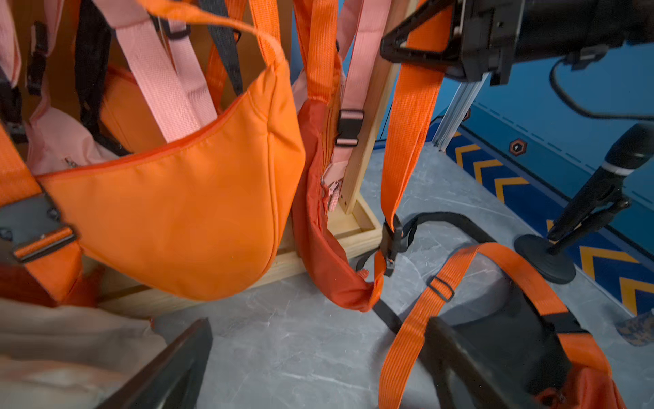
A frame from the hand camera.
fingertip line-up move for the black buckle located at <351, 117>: Right by 5.1 cm, then up by 3.3 cm.
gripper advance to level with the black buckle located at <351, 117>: 33.3 cm.
